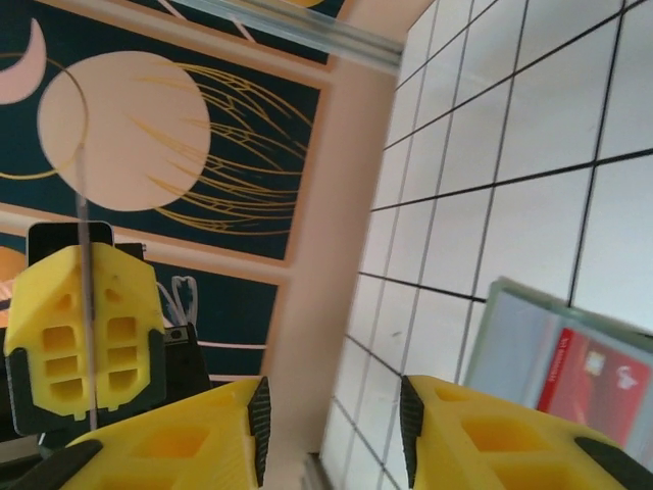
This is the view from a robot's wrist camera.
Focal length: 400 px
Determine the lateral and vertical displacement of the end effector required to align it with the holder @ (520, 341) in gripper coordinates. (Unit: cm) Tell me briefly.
Shift 12.8 centimetres to the right and 10.3 centimetres down.
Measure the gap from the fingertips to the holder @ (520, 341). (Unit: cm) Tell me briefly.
It measures 22.0 centimetres.
